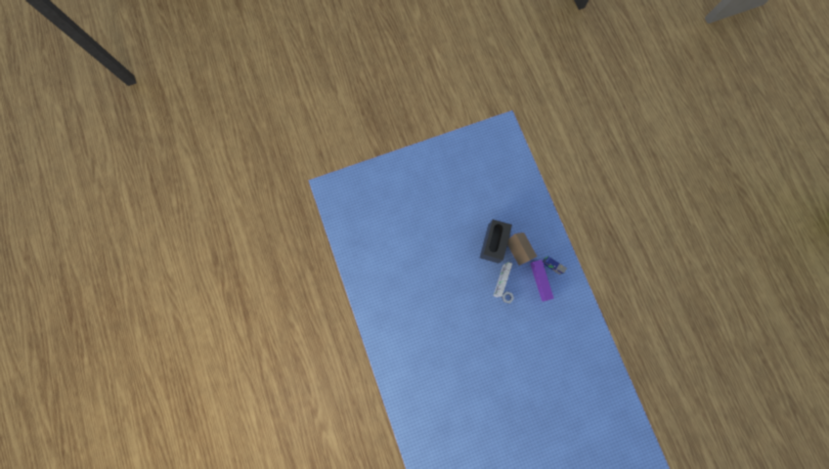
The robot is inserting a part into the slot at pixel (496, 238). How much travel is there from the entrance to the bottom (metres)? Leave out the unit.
0.04
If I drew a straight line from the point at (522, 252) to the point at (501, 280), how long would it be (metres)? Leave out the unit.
0.09
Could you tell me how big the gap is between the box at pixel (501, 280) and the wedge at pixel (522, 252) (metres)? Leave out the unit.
0.03
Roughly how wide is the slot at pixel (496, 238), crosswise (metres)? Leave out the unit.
0.02
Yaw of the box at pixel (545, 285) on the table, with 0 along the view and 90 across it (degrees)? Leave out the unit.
18
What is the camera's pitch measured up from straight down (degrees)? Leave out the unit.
11
